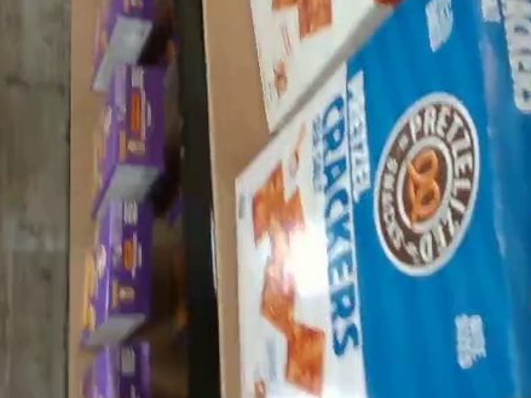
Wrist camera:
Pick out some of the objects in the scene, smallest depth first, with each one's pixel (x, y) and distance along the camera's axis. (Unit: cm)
purple snack box: [121, 298]; 79.5 cm
purple snack box: [131, 146]; 85.6 cm

